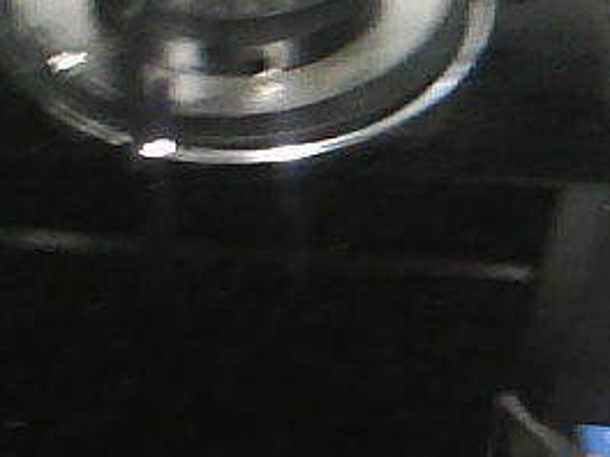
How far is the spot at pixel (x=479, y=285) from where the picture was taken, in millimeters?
around 336 mm

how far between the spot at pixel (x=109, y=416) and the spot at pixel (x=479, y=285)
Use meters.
around 0.113 m

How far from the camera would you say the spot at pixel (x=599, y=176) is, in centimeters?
around 36.6 cm

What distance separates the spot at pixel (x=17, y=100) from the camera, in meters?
around 0.380 m

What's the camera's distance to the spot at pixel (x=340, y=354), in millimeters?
around 319 mm

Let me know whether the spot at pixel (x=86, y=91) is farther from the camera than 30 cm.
yep

